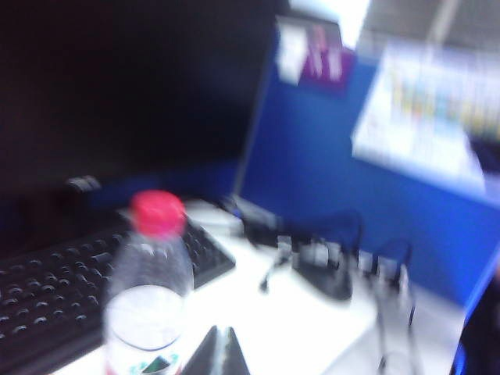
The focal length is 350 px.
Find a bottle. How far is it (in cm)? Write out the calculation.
Position in the image: (150, 288)
Endpoints: (111, 279), (191, 291)
Apparent size = sqrt((191 - 111)^2 + (291 - 279)^2) = 81 px
Actual size ≈ 5.7 cm
Distance = focal length * actual size / apparent size = 350 * 5.7 / 81 = 24.6 cm
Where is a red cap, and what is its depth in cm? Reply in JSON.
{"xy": [158, 212], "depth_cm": 23.7}
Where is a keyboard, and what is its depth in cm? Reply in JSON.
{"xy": [52, 287], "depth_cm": 41.2}
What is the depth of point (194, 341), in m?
0.417
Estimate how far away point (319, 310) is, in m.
0.514
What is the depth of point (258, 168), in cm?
91.6
